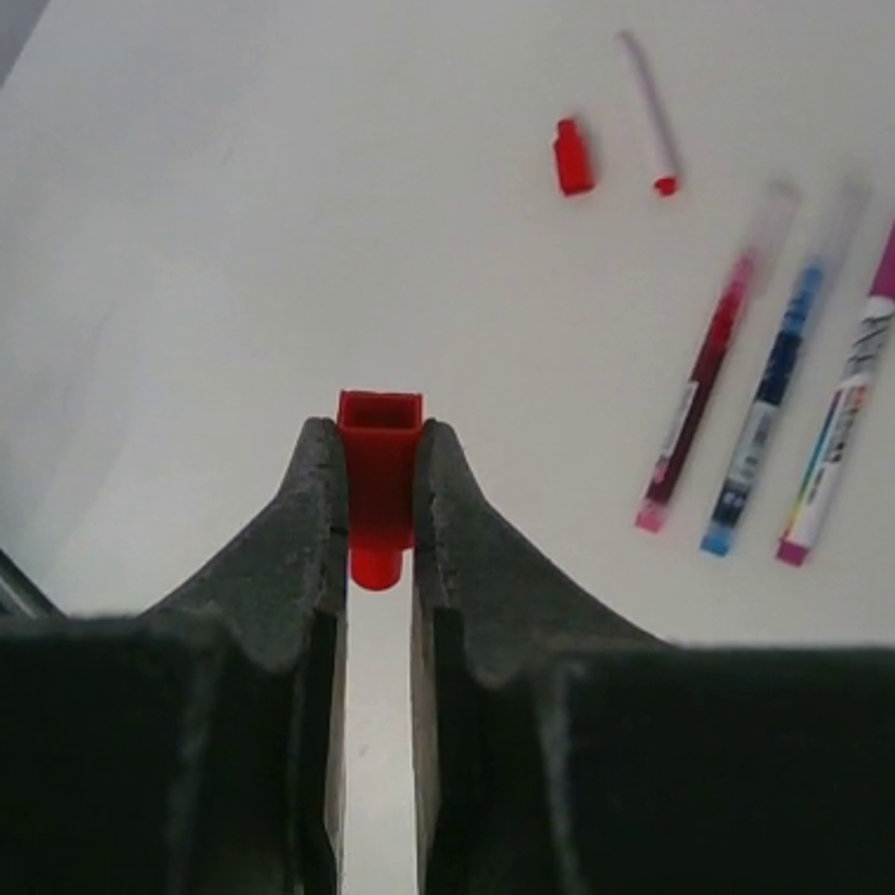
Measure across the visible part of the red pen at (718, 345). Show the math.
Real span ≈ 14.4 cm
Endpoints: (641, 527), (786, 187)
Span in the image = √((786 - 641)² + (527 - 187)²) = 370 px
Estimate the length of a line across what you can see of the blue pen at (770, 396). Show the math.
Real span ≈ 15.0 cm
Endpoints: (709, 553), (854, 182)
Span in the image = √((854 - 709)² + (553 - 182)²) = 398 px
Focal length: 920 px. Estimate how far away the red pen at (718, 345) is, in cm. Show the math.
Depth = focal length × real span / span in the image = 920 × 14.4 / 370 = 35.8 cm
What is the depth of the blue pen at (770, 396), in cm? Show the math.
Depth = focal length × real span / span in the image = 920 × 15.0 / 398 = 34.7 cm
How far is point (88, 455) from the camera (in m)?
0.510
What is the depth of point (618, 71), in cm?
41.3
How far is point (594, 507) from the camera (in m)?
0.362
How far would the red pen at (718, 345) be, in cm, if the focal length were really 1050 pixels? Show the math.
Depth = focal length × real span / span in the image = 1050 × 14.4 / 370 = 40.9 cm
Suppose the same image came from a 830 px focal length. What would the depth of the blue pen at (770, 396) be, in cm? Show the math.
Depth = focal length × real span / span in the image = 830 × 15.0 / 398 = 31.3 cm
